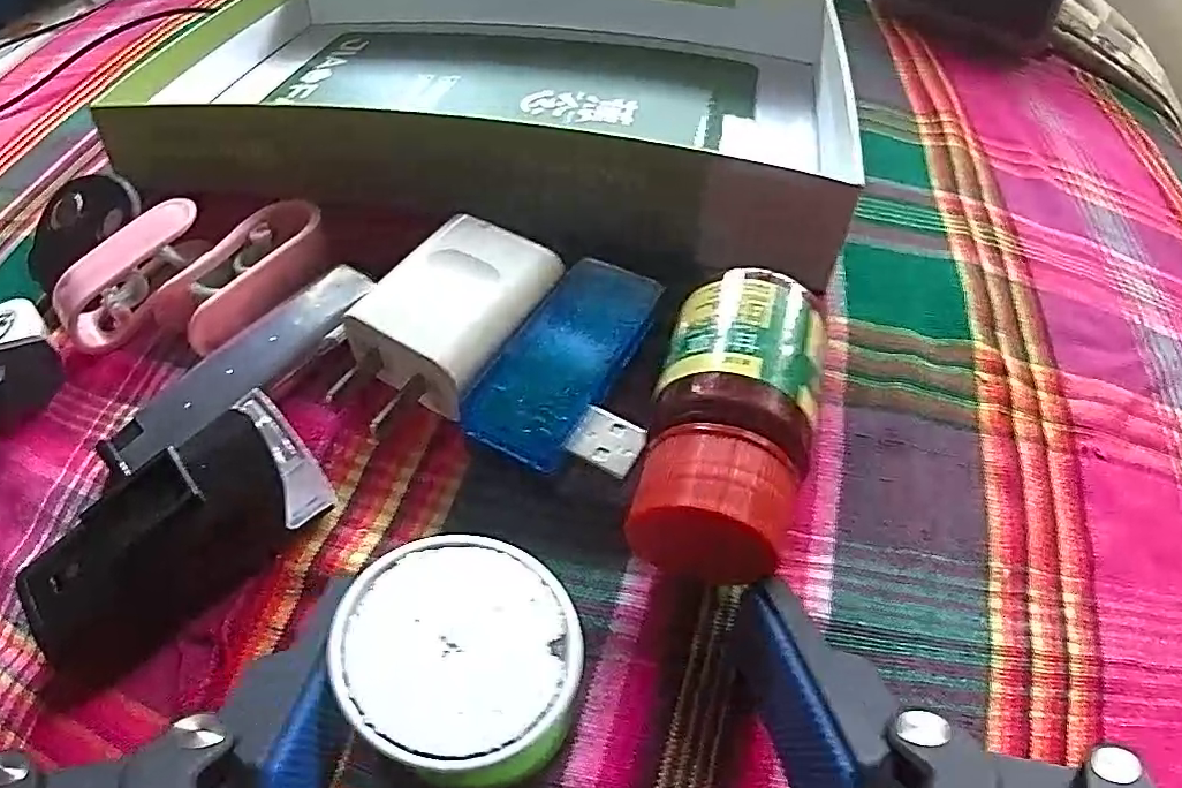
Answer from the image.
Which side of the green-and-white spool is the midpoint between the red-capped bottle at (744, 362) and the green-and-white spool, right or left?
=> Right
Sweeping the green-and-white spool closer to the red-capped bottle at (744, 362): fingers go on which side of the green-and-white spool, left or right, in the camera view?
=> Left
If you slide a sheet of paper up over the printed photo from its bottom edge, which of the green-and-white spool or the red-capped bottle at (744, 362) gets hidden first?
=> The green-and-white spool
